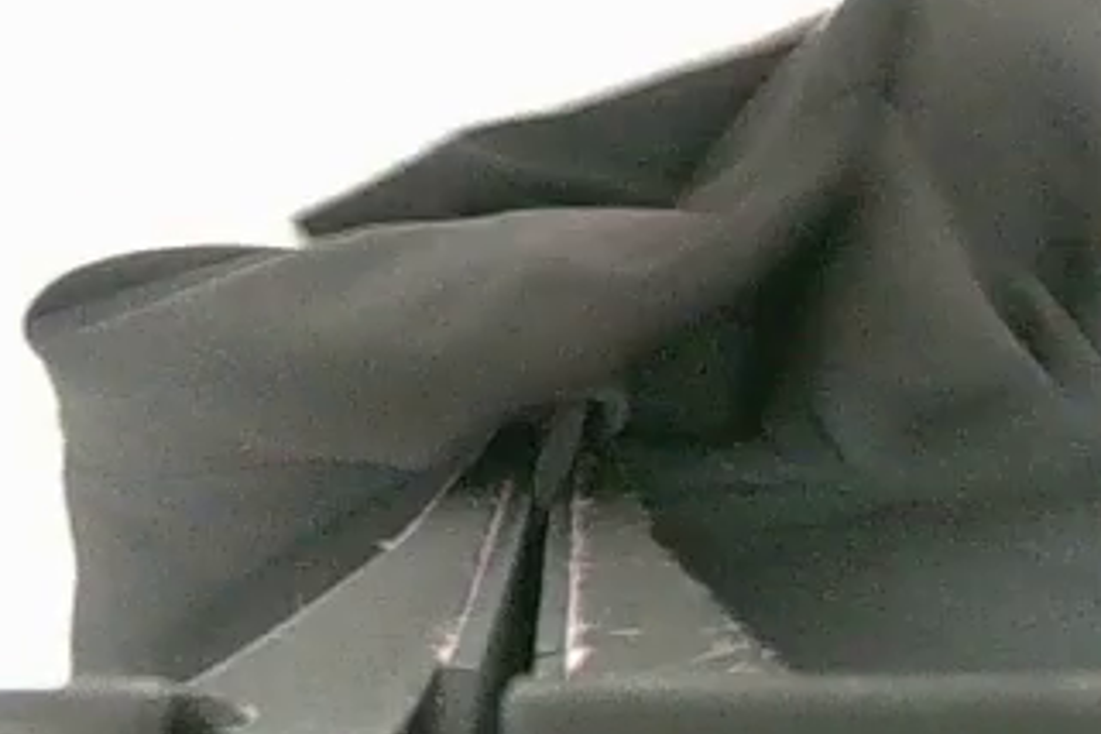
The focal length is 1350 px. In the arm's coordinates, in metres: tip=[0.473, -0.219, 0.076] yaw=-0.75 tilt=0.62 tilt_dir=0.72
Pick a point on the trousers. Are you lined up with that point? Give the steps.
Trousers: at (1006, 310)
Going straight down, the gripper lands at: (539, 322)
Gap right in the image ≈ 0.056 m
Gap up in the image ≈ 0.013 m
Image right, in the arm's axes = (cos(yaw), sin(yaw)) = (cos(-0.75), sin(-0.75)) = (0.732, -0.682)
Image up, in the arm's axes = (-sin(yaw), cos(yaw)) = (0.682, 0.732)
Move = gap right × image right + gap up × image up = 0.056 × (0.732, -0.682) + 0.013 × (0.682, 0.732) = (0.050, -0.029) m
Goal = tip + move = (0.473, -0.219) + (0.050, -0.029) = (0.523, -0.248) m
Distance to move = √(0.050² + (-0.029)²) = 0.058 m
Lined up (within 0.02 m)? 0.058 ≥ 0.02, so no
